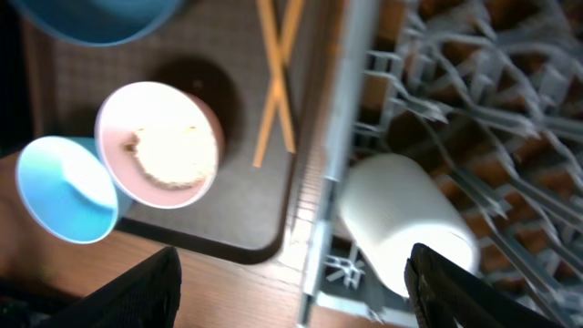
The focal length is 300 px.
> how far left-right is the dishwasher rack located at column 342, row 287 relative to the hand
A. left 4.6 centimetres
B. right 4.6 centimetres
B
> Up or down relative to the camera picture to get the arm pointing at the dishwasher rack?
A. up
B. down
B
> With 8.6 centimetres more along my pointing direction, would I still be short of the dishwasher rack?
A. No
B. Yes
B
